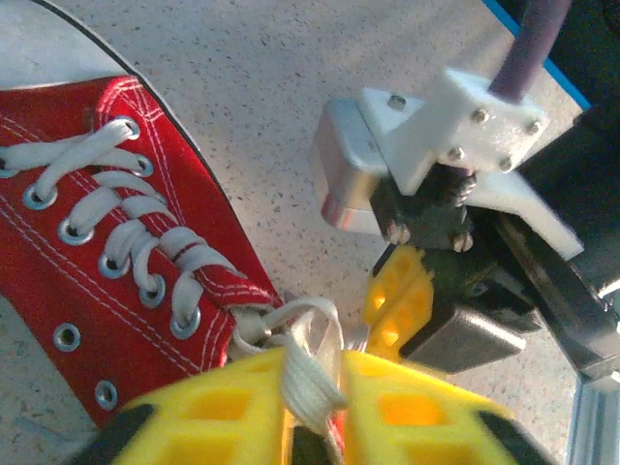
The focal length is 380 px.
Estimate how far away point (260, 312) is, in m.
0.105
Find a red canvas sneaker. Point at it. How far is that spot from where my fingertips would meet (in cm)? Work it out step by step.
Where the fingertips would meet: pixel (315, 370), depth ~ 9.3 cm
Red canvas sneaker: pixel (132, 273), depth ~ 11.0 cm
Forward = object depth - fingertip depth = 11.0 - 9.3 = 1.7 cm
Right of the fingertips ~ -5.3 cm
Down from the fingertips ~ -2.2 cm
Straight-line distance = sqrt(forward**2 + right**2 + down**2) = sqrt(1.7**2 + (-5.3)**2 + (-2.2)**2) = 6.0 cm
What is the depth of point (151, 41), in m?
0.212
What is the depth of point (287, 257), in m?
0.195
